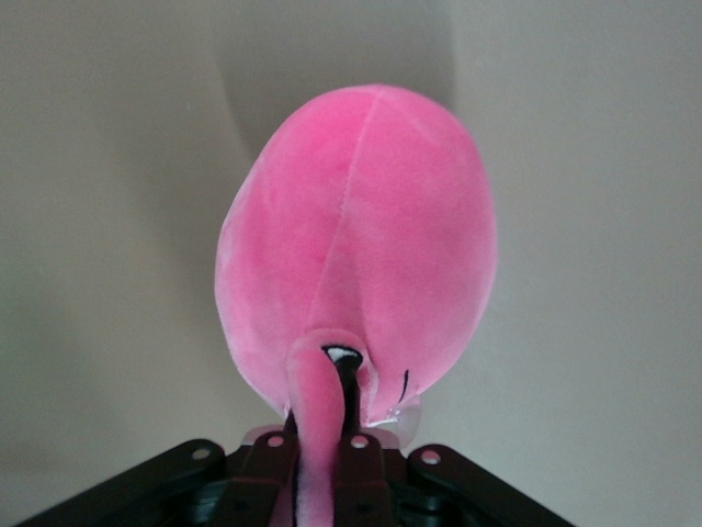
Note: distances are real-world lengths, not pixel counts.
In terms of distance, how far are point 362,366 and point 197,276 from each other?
27.9 centimetres

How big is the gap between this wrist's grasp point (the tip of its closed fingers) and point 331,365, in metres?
0.043

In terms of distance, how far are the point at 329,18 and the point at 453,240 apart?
0.588 ft

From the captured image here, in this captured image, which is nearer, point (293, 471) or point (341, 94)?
point (293, 471)

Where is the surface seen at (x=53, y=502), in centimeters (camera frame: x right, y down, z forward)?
(-45.5, 35.4, 63.9)

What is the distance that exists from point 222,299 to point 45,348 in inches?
16.07

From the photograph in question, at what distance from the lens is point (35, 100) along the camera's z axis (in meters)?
0.318

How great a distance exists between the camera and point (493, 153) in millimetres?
292

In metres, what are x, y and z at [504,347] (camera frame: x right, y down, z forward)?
(0.133, 0.070, 0.376)

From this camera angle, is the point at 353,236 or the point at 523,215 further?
the point at 523,215

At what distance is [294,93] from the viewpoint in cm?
29.0

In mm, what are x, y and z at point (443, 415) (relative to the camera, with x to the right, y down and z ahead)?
(90, 149, 429)

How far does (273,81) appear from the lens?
288mm

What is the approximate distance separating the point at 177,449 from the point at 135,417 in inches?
18.24

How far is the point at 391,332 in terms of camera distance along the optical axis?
159 mm

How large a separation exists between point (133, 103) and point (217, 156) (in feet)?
0.229

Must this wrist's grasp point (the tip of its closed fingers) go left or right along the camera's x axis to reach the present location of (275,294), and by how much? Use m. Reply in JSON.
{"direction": "left", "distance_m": 0.019}

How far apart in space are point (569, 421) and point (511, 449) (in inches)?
2.71

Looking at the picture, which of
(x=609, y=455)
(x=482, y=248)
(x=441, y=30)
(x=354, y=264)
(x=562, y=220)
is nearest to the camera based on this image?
(x=354, y=264)

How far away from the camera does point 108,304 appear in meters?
0.415

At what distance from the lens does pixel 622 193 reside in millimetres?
294

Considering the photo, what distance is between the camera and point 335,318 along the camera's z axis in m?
0.153

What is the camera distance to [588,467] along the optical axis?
439mm

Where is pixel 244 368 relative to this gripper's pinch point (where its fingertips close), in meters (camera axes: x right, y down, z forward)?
(-0.034, -0.022, 0.006)

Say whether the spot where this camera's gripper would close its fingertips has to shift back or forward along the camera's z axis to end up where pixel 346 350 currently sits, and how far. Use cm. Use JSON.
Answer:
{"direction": "back", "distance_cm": 2.3}

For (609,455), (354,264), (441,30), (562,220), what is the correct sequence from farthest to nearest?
(609,455) → (562,220) → (441,30) → (354,264)

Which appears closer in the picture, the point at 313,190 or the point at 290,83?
the point at 313,190
